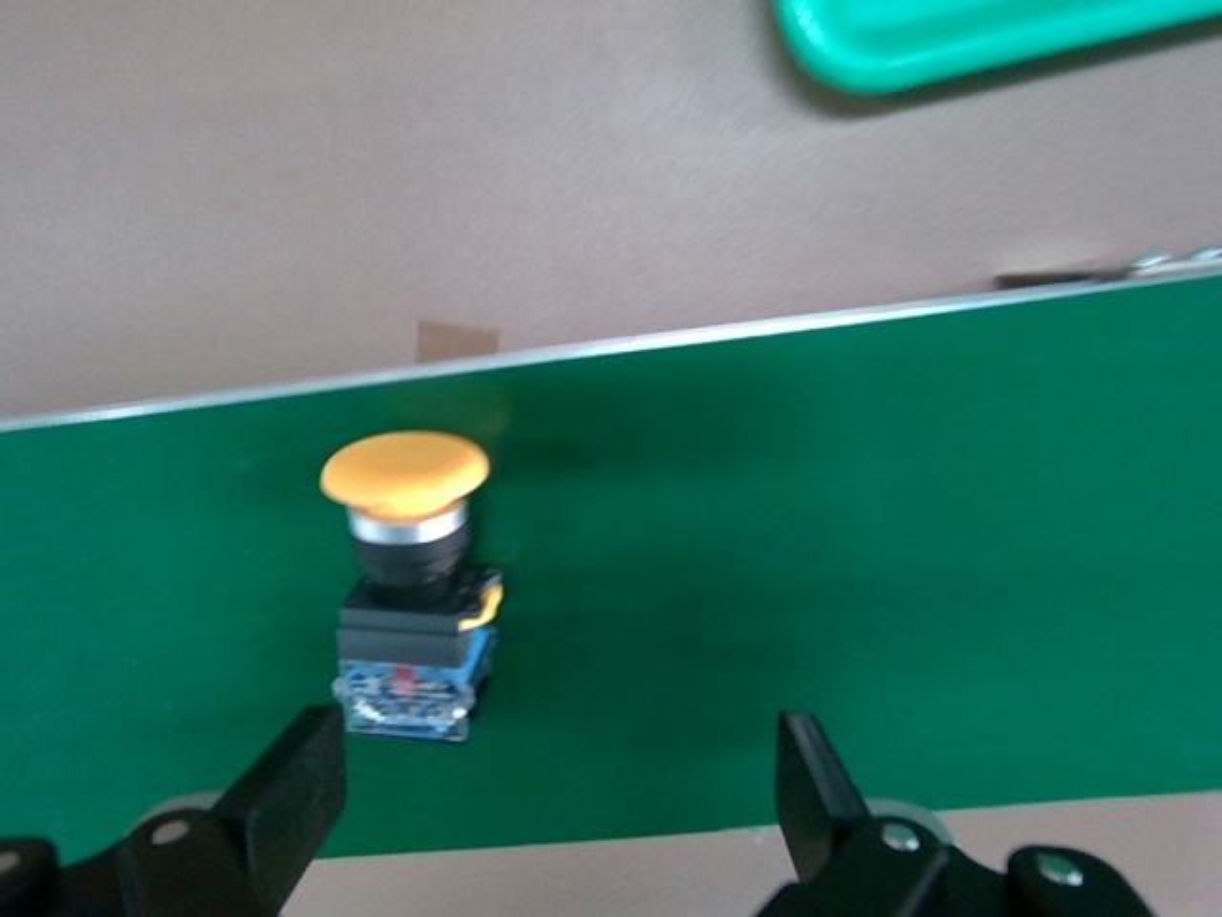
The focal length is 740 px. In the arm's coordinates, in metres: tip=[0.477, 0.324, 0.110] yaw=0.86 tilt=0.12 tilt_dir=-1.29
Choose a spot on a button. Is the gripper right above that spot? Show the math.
Button: at (407, 593)
Spot straight below the gripper: (587, 634)
Offset right in the picture ≈ -0.042 m
Offset up in the picture ≈ 0.023 m
Picture right, in the arm's axes = (cos(yaw), sin(yaw)) = (cos(0.86), sin(0.86)) = (0.652, 0.758)
Picture up, in the arm's axes = (-sin(yaw), cos(yaw)) = (-0.758, 0.652)
Move = offset right × picture right + offset up × picture up = -0.042 × (0.652, 0.758) + 0.023 × (-0.758, 0.652) = (-0.045, -0.017) m
Goal = tip + move = (0.477, 0.324) + (-0.045, -0.017) = (0.432, 0.307) m
Distance to move = √((-0.045)² + (-0.017)²) = 0.048 m
Lined up (within 0.02 m)? 0.048 ≥ 0.02, so no
